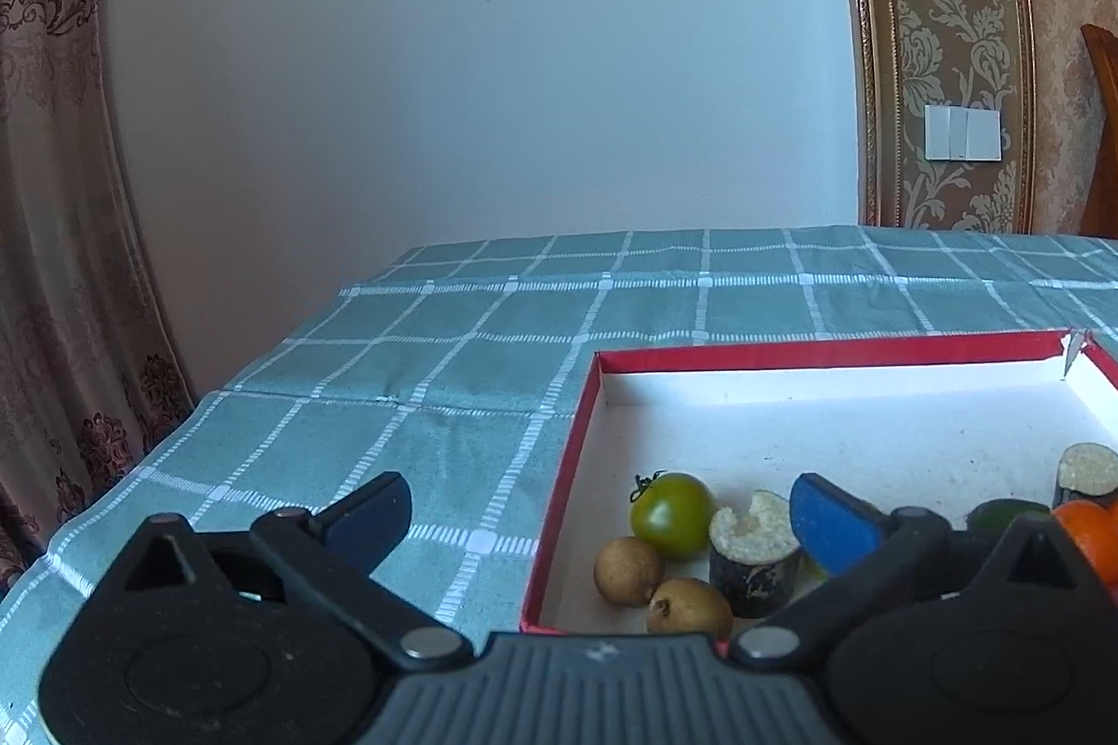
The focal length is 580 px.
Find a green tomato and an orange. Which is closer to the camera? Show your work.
Green tomato: pixel (671, 505), depth: about 21.1 cm
Orange: pixel (1075, 518), depth: about 14.7 cm
Comparison: 14.7 < 21.1
Closer: orange
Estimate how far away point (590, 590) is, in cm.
20.7
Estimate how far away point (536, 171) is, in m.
0.82
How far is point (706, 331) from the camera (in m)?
0.41
